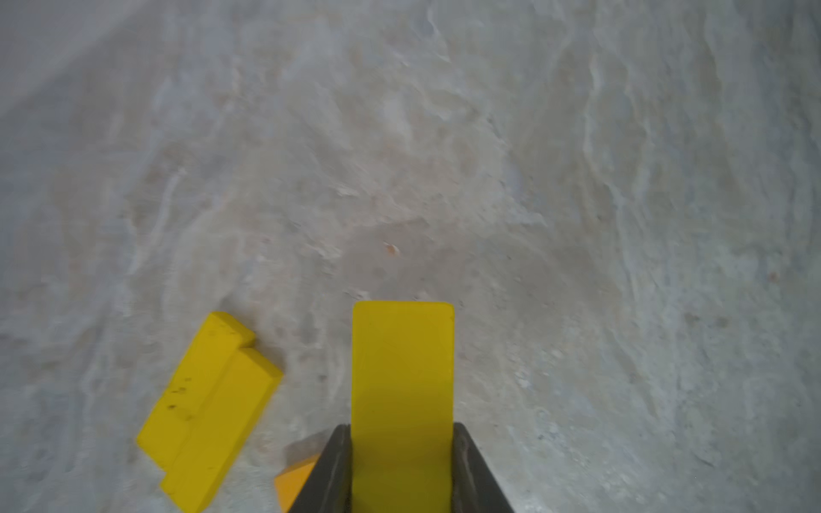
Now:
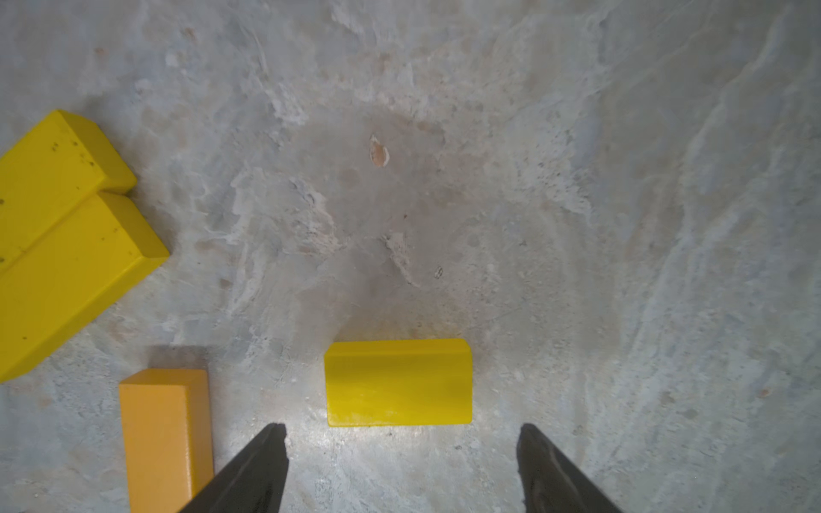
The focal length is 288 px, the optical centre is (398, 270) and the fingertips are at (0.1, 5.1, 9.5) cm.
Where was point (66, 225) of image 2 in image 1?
[224, 377]
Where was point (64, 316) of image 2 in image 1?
[232, 441]
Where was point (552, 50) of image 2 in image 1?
[467, 146]
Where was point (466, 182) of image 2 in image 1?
[451, 240]
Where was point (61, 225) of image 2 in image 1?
[221, 379]
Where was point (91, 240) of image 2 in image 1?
[239, 381]
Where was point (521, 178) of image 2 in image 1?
[485, 220]
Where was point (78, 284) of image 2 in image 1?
[236, 414]
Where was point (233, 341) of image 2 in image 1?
[339, 419]
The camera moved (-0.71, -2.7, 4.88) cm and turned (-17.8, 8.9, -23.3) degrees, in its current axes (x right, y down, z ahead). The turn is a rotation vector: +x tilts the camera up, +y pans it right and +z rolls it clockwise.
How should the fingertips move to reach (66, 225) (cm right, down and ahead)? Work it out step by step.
Match in image 1: (224, 377)
Lens distortion: small
Corrected for the turn = (224, 377) rotated by (17.8, -8.9, 23.3) degrees = (150, 200)
Parallax in x = 150 − 66 = 84 px
Pixels from centre = 150 − 398 = -248 px
Depth = (focal length × move right − pixels from centre × move ahead) / parallax = (288 × (-0.71) − (-248) × 4.88) / 84 = (-204.48 − (-1210.24)) / 84 = 1005.76 / 84 = 12.0 cm
Right of the camera = (x − centre x) × depth / focal length = (66 − 398) × 12.0 / 288 = -13.8 cm
Down from the camera = (y − centre y) × depth / focal length = (225 − 270) × 12.0 / 288 = -1.9 cm
From the fingertips = (right, down, depth) − fingertips = (-13.8, -1.9, 12.0) − (0.1, 5.1, 9.5) = (-13.9, -7.0, 2.5) cm
Between the fingers? no
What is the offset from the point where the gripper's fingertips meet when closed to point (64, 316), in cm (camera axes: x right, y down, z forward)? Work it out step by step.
Match in image 1: (232, 441)
Lens distortion: small
Corrected for the turn = (232, 441) rotated by (17.8, -8.9, 23.3) degrees = (147, 264)
Parallax in x = 147 − 64 = 83 px
Pixels from centre = 147 − 398 = -251 px
Depth = (focal length × move right − pixels from centre × move ahead) / parallax = (288 × (-0.71) − (-251) × 4.88) / 83 = (-204.48 − (-1224.88)) / 83 = 1020.4 / 83 = 12.3 cm
Right of the camera ≈ -14.3 cm
Down from the camera ≈ 1.8 cm
From the fingertips = (right, down, depth) − fingertips = (-14.3, 1.8, 12.3) − (0.1, 5.1, 9.5) = (-14.4, -3.3, 2.8) cm
Between the fingers? no
